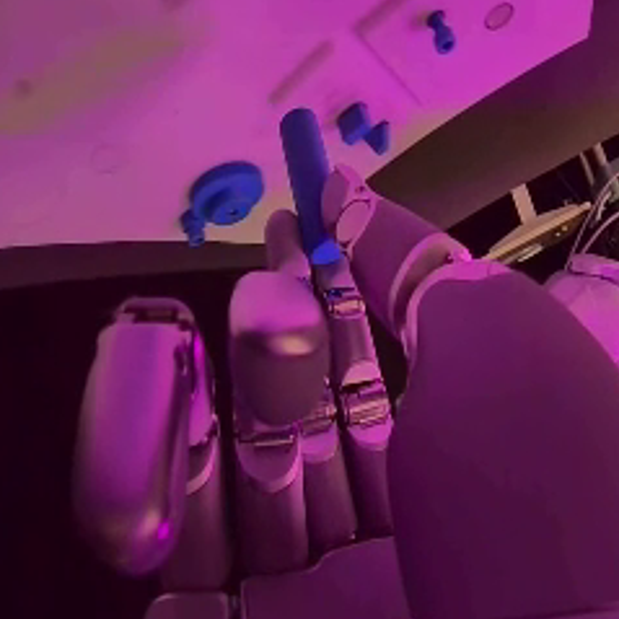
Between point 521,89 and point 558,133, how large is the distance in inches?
7.70

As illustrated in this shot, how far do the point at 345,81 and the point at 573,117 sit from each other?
1.239ft

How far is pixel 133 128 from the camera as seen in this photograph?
0.629 ft

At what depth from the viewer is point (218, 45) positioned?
0.167 meters

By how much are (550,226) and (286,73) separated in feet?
5.207

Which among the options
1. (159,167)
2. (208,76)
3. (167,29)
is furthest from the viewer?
(159,167)

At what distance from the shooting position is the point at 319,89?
22.0 cm

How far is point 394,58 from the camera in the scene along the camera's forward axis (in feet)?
0.681

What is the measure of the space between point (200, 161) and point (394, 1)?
0.512 ft

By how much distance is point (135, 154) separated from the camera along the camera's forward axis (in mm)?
211

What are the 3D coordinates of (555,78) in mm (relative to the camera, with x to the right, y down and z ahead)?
(241, -203, 270)

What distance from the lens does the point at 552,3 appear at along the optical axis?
17.4 cm

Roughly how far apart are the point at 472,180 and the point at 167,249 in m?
0.432

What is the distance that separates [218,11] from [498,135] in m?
0.358

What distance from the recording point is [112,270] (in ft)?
1.089

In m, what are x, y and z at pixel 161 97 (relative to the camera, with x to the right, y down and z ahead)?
(-0.088, -0.094, 0.182)

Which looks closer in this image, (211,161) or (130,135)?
(130,135)

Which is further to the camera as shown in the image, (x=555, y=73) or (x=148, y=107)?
(x=555, y=73)

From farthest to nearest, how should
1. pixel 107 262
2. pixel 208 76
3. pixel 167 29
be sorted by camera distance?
pixel 107 262
pixel 208 76
pixel 167 29

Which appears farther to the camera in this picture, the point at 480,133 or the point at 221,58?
the point at 480,133

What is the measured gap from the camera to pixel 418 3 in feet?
0.550

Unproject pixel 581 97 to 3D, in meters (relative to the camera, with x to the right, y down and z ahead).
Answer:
(0.323, -0.228, 0.314)

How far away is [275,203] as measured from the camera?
1.118 ft
